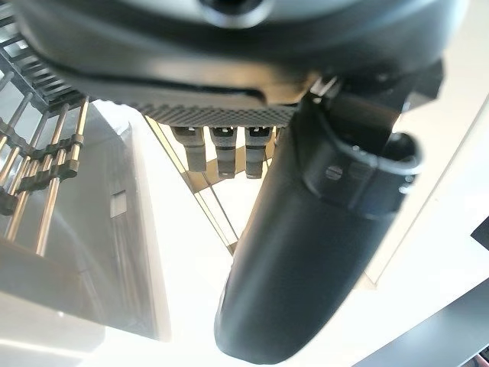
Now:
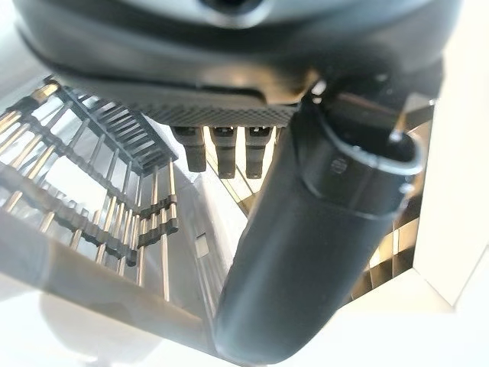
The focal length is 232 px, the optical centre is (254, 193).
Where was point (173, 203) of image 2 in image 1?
[76, 144]
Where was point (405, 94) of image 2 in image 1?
on the gripper
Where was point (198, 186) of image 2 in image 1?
[126, 140]
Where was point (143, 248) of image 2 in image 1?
[25, 193]
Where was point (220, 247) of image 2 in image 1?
[141, 205]
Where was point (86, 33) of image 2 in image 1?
on the gripper
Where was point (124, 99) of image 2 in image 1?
on the gripper
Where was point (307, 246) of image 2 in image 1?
on the gripper
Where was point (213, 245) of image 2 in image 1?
[133, 202]
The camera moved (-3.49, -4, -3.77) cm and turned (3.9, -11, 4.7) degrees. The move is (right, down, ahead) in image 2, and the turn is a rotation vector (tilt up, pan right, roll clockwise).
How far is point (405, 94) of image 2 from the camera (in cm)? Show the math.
In image 1: it moves with the camera, so can't triangulate
Estimated depth ≈ 5.4 cm
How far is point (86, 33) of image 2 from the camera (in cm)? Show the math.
In image 1: it moves with the camera, so can't triangulate
Estimated depth ≈ 4.5 cm
